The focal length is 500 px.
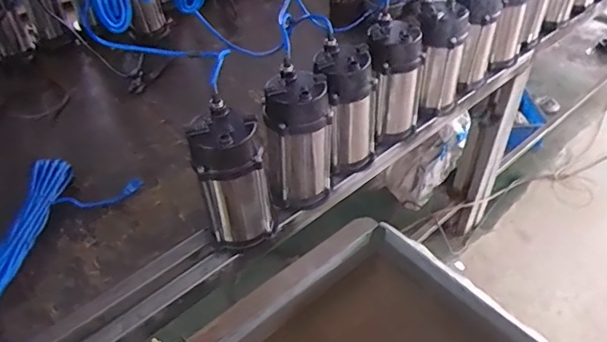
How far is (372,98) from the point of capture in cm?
98.1

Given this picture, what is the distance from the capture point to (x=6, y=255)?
2.846ft

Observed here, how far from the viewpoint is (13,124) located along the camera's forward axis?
117.1 cm

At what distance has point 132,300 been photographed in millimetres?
857

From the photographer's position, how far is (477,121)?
160.0cm

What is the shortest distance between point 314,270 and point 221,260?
0.560 ft

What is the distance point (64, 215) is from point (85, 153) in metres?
0.206

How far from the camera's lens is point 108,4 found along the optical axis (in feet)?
2.917

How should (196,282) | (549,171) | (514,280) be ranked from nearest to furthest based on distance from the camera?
(196,282), (514,280), (549,171)

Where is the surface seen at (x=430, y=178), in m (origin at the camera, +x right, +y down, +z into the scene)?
(0.467, 0.028, 1.836)

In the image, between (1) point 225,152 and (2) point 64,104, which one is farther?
(2) point 64,104

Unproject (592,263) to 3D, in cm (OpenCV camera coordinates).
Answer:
(105.2, 33.8, 181.9)

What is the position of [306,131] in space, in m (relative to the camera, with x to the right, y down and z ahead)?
(0.006, -0.071, 0.889)

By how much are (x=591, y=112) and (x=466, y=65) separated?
151.1 cm

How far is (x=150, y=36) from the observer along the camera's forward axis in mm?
1457

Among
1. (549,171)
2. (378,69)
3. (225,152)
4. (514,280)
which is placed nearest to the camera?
(225,152)

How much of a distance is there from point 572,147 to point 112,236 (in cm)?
207.9

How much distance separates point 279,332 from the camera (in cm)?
95.4

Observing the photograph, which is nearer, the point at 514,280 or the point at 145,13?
the point at 145,13

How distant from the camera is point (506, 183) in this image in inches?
81.21

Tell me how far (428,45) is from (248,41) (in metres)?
0.668

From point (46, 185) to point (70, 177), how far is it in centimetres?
5.1
